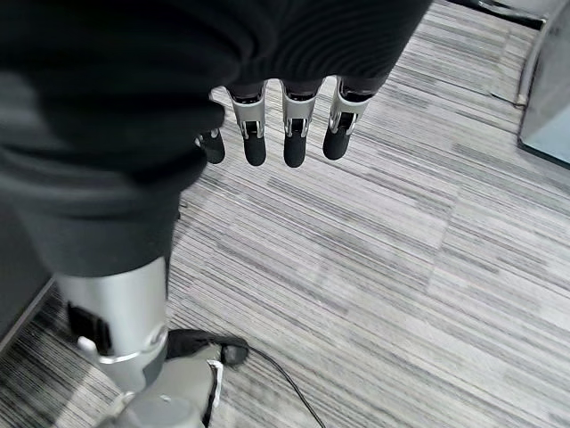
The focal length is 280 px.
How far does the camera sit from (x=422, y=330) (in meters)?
0.588

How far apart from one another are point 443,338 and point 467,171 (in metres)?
0.422

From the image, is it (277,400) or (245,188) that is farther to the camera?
(245,188)

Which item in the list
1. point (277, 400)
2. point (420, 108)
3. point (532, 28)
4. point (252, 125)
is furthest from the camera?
point (532, 28)

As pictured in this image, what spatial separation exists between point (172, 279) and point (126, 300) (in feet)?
1.938

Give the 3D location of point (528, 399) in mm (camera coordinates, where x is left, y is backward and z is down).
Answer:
(-501, -535, 335)

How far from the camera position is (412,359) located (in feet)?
1.864

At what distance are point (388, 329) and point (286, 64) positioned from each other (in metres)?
0.623

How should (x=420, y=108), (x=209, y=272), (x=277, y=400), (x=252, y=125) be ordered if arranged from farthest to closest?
1. (x=420, y=108)
2. (x=209, y=272)
3. (x=277, y=400)
4. (x=252, y=125)

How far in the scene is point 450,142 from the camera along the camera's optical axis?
2.458ft

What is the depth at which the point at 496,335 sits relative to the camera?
58.1cm

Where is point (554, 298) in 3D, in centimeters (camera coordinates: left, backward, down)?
(-61.6, -60.3, 15.4)

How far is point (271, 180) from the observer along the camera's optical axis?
71.0 cm

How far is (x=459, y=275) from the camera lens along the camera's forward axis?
2.061 feet

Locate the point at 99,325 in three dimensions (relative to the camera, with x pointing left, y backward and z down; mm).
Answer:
(48, -79, 28)

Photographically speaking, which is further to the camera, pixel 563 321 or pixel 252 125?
pixel 563 321

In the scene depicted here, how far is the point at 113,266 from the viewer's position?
6.7 cm

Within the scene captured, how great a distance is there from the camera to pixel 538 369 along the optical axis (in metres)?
0.553

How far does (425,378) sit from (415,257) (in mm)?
248

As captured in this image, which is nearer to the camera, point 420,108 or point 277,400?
point 277,400

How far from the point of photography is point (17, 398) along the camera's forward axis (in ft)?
1.805

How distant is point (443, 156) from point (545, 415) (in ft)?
1.942

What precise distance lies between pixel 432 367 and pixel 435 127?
60.2cm
